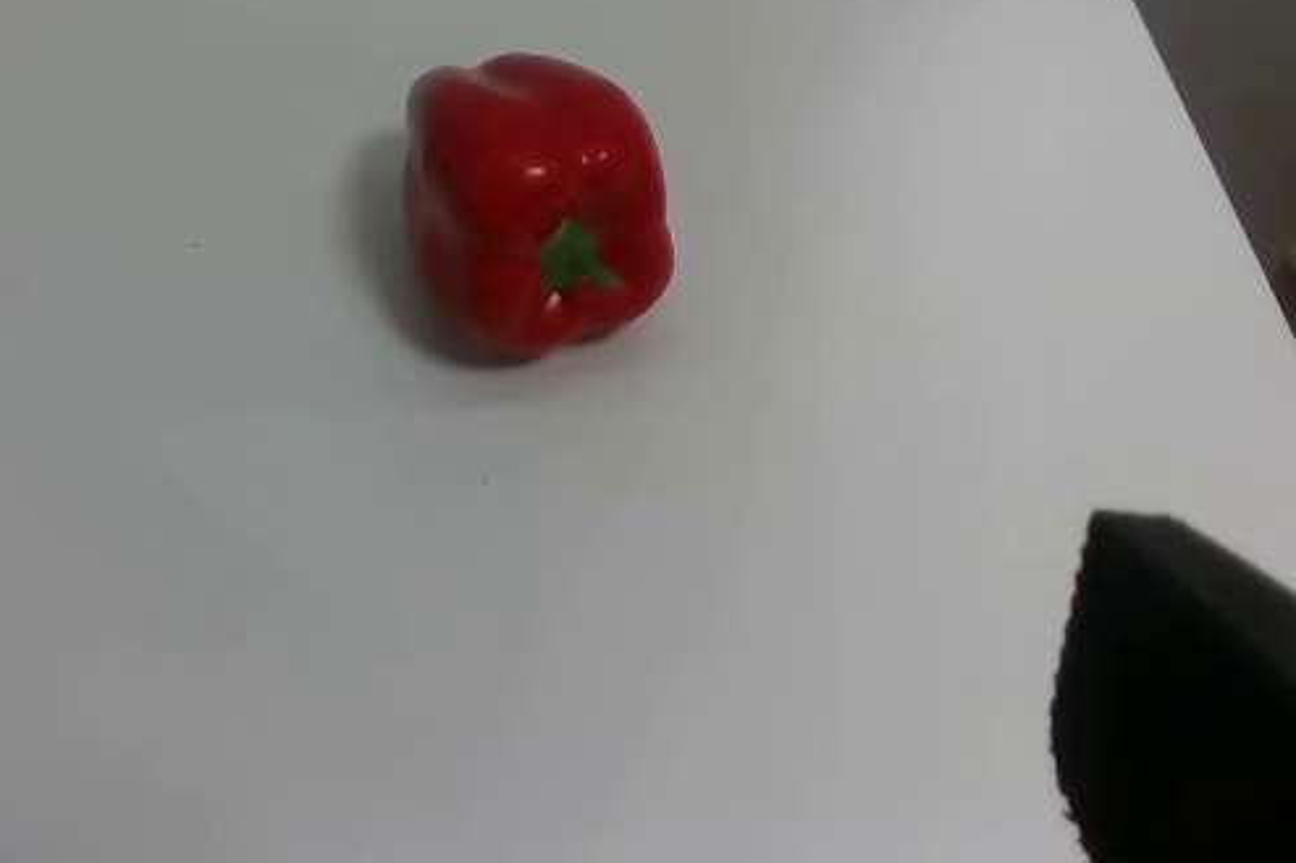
Looking at the bell pepper, how wide is it? Round it. Around 7 cm across.
How far from the camera would you say the bell pepper is? Round it. It's roughly 42 cm from the lens.
